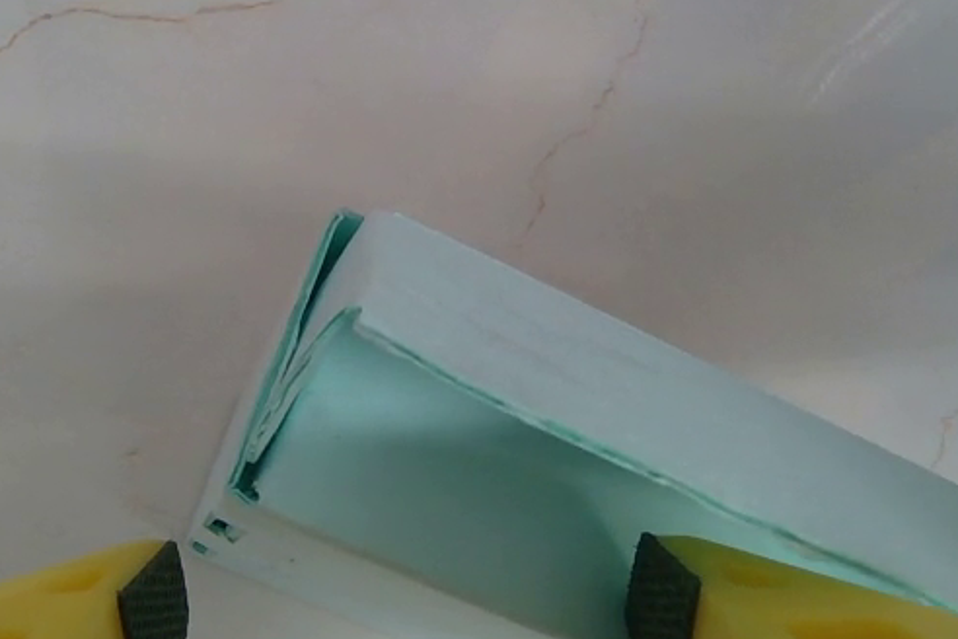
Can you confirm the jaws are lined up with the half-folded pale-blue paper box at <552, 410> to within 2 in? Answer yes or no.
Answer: Yes.
